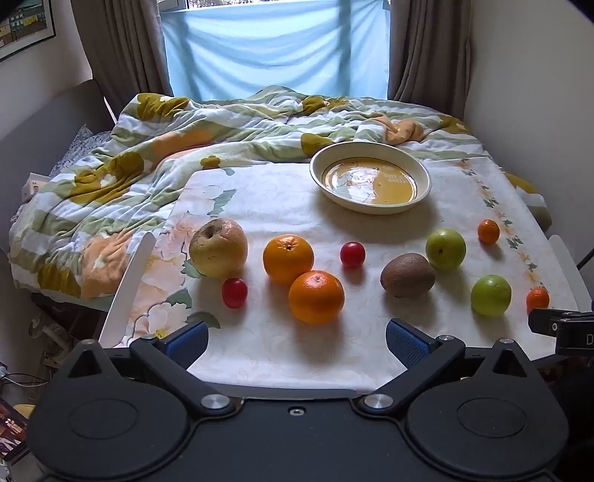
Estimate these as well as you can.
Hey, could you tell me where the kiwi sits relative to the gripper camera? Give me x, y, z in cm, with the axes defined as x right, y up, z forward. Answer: (11.9, -1.8, 28.1)
